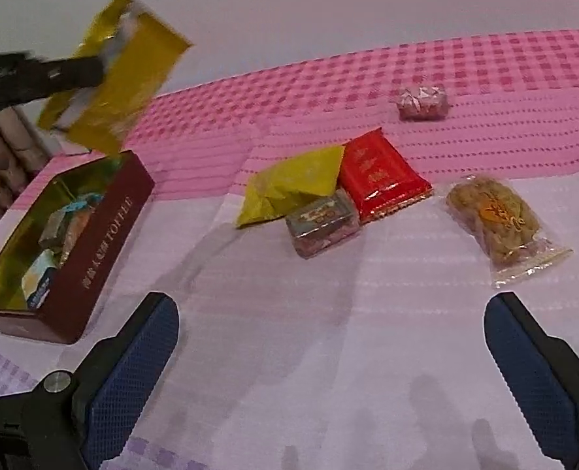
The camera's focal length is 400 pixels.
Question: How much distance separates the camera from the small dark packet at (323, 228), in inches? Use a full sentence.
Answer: In camera coordinates, the small dark packet at (323, 228) has a depth of 11.4 in.

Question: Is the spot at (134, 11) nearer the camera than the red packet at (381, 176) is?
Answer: yes

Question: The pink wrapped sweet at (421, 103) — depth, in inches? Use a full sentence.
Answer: The distance between the lens and the pink wrapped sweet at (421, 103) is 13.9 in.

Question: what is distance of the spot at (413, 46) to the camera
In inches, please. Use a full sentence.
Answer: The spot at (413, 46) sits 19.1 in from the camera.

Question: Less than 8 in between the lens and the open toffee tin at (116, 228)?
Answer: no

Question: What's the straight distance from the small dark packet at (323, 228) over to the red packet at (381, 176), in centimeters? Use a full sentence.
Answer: The distance from the small dark packet at (323, 228) to the red packet at (381, 176) is 6.9 cm.

